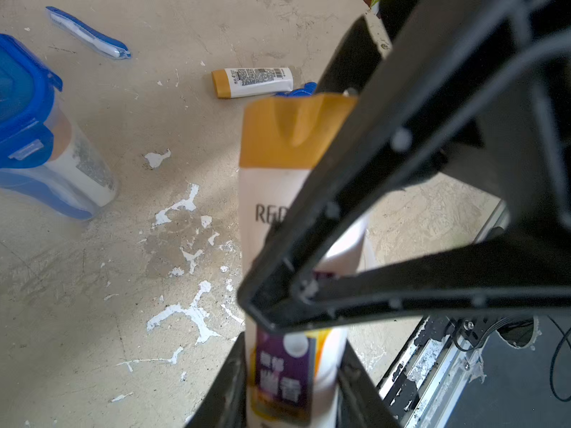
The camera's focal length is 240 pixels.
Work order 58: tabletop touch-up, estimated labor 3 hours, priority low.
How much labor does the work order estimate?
3 hours
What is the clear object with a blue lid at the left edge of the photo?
It is a see-through plastic container.
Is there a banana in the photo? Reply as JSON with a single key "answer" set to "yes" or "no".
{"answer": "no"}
What is the depth value of the spot at pixel (x=41, y=268)?
Approximately 9.7 inches.
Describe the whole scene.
A black gripper holds a white bottle with a gold cap and a purple label above a worn, grayish surface with chipped patches. A similar bottle lies on its side nearby, and a clear container with a blue lid stands at the left. A slim blue item lies near the upper left corner, and a metal edge and a dark cable show at the lower right.
